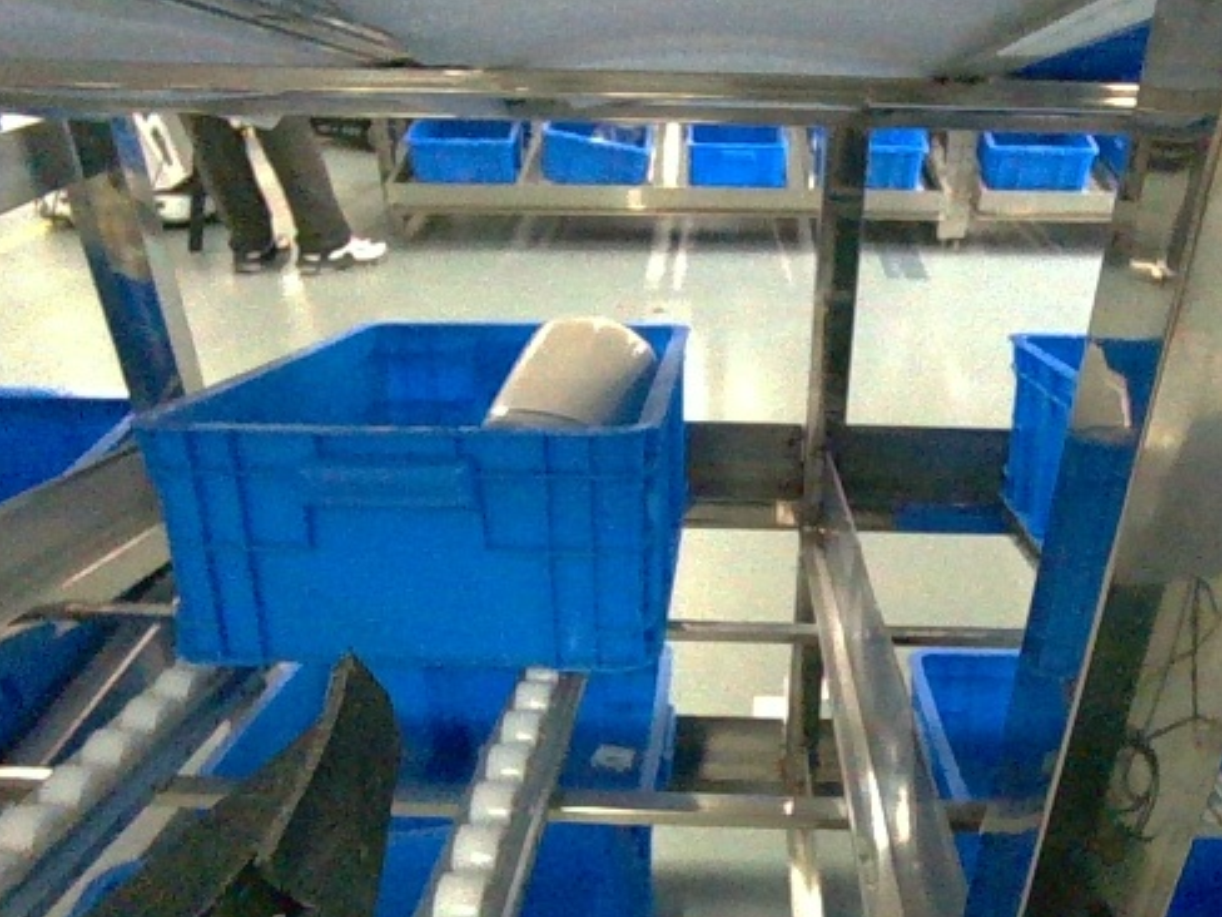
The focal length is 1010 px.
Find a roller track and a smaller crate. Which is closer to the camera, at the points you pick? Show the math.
Roller track: at (489, 845), depth ≈ 51.0 cm
Smaller crate: at (414, 494), depth ≈ 61.0 cm
Comparison: 51.0 < 61.0
Closer to the camera: roller track
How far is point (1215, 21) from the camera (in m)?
0.17
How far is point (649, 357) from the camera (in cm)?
91.2
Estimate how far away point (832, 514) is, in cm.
90.0
